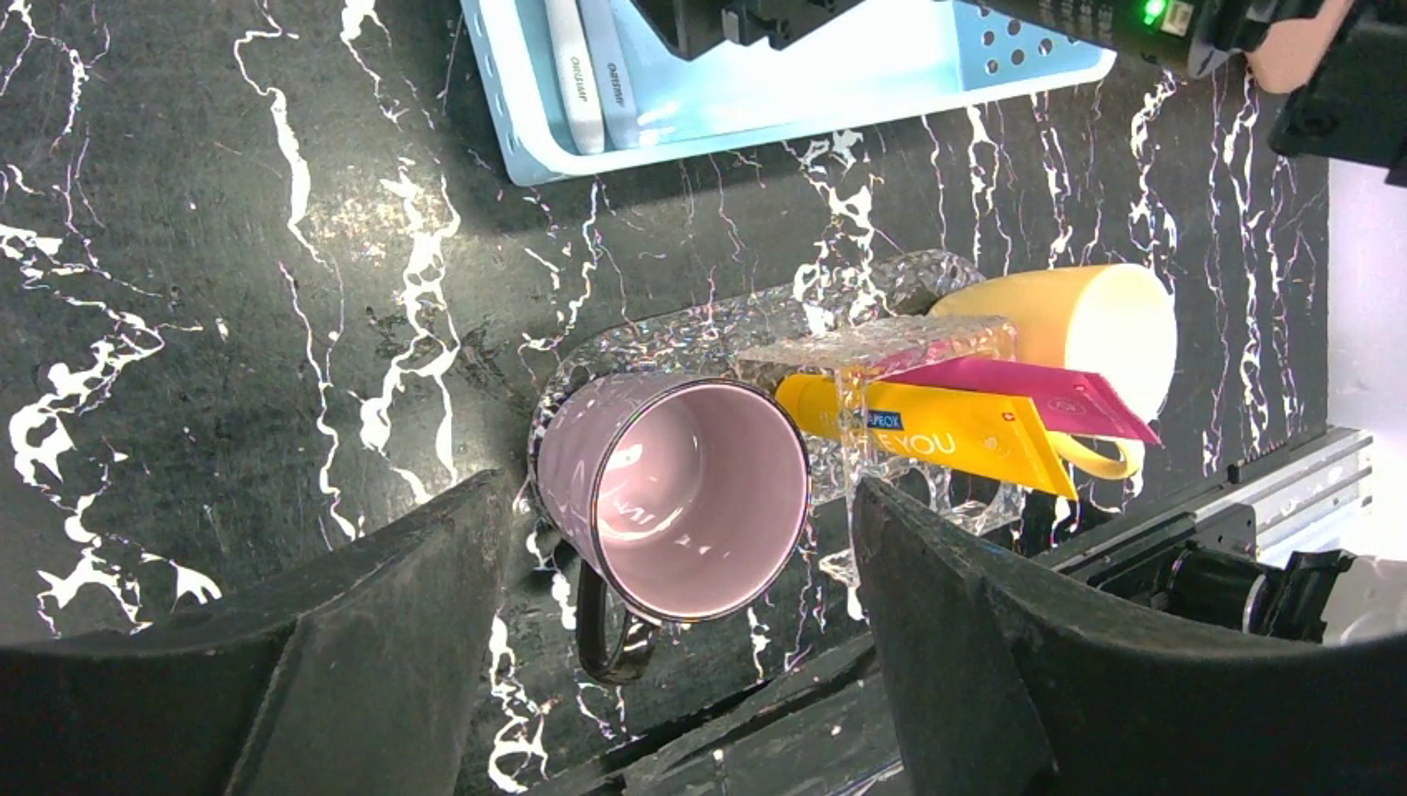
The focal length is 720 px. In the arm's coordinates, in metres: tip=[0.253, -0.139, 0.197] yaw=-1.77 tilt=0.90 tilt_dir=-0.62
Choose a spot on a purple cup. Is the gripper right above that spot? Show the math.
Purple cup: pixel (671, 455)
Where the gripper would land: (494, 414)
Error right in the picture ≈ 0.075 m
Error up in the picture ≈ -0.019 m
Picture right, in the arm's axes = (cos(yaw), sin(yaw)) = (cos(-1.77), sin(-1.77)) = (-0.198, -0.980)
Picture up, in the arm's axes = (-sin(yaw), cos(yaw)) = (0.980, -0.198)
Move = error right * picture right + error up * picture up = 0.075 * (-0.198, -0.980) + (-0.019) * (0.980, -0.198) = (-0.033, -0.070) m
Target = tip + move = (0.253, -0.139) + (-0.033, -0.070) = (0.220, -0.209) m
Distance to move = sqrt((-0.033)^2 + (-0.070)^2) = 0.077 m
Lined up (within 0.02 m)? 0.077 >= 0.02, so no
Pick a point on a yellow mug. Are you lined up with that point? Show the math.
Yellow mug: pixel (1092, 315)
Where the gripper would land: (494, 414)
Error right in the picture ≈ 0.238 m
Error up in the picture ≈ 0.044 m
Picture right, in the arm's axes = (cos(yaw), sin(yaw)) = (cos(-1.77), sin(-1.77)) = (-0.198, -0.980)
Picture up, in the arm's axes = (-sin(yaw), cos(yaw)) = (0.980, -0.198)
Move = error right * picture right + error up * picture up = 0.238 * (-0.198, -0.980) + 0.044 * (0.980, -0.198) = (-0.004, -0.242) m
Target = tip + move = (0.253, -0.139) + (-0.004, -0.242) = (0.249, -0.381) m
Distance to move = sqrt((-0.004)^2 + (-0.242)^2) = 0.242 m
Lined up (within 0.02 m)? 0.242 >= 0.02, so no
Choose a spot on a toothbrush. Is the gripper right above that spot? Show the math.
Toothbrush: pixel (569, 37)
Where the gripper would land: (494, 414)
Error right in the picture ≈ 0.033 m
Error up in the picture ≈ 0.161 m
Picture right, in the arm's axes = (cos(yaw), sin(yaw)) = (cos(-1.77), sin(-1.77)) = (-0.198, -0.980)
Picture up, in the arm's axes = (-sin(yaw), cos(yaw)) = (0.980, -0.198)
Move = error right * picture right + error up * picture up = 0.033 * (-0.198, -0.980) + 0.161 * (0.980, -0.198) = (0.151, -0.064) m
Target = tip + move = (0.253, -0.139) + (0.151, -0.064) = (0.404, -0.203) m
Distance to move = sqrt(0.151^2 + (-0.064)^2) = 0.164 m
Lined up (within 0.02 m)? 0.164 >= 0.02, so no
